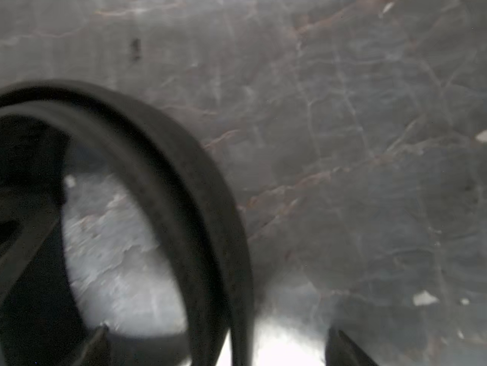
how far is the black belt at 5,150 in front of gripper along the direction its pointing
~3.5 centimeters
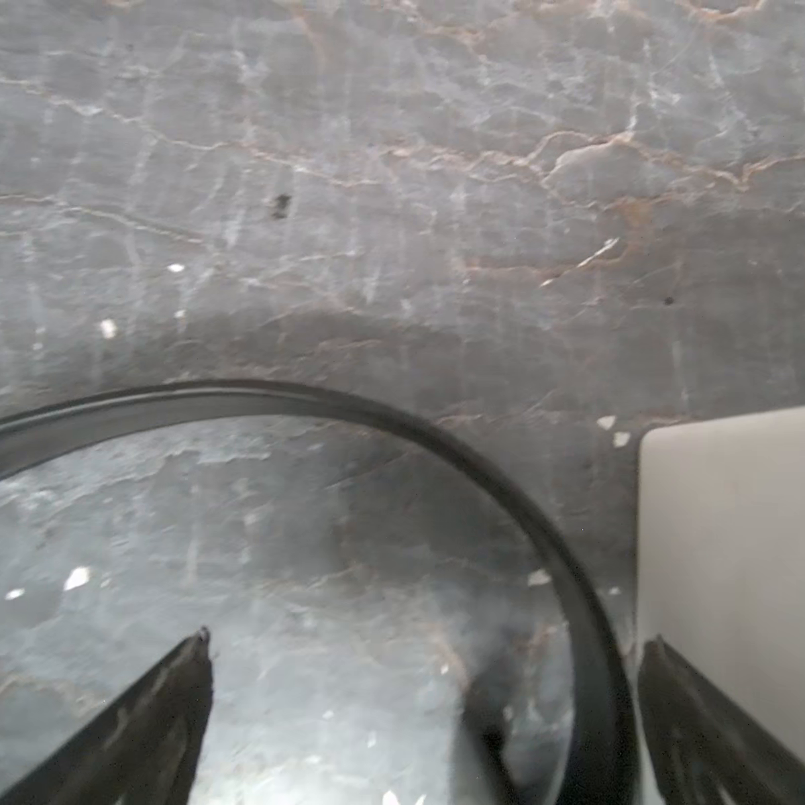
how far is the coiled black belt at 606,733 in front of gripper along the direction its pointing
~1.9 centimeters
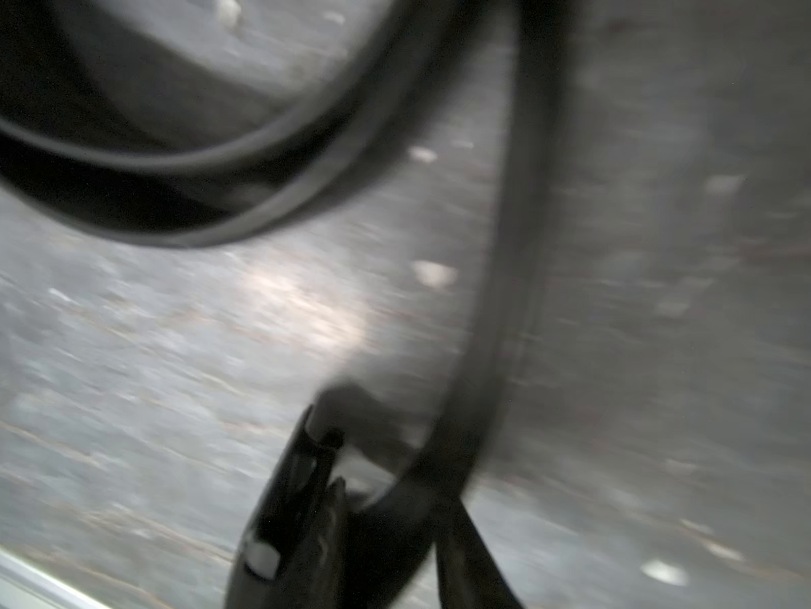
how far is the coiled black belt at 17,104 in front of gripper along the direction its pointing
~3.4 centimeters
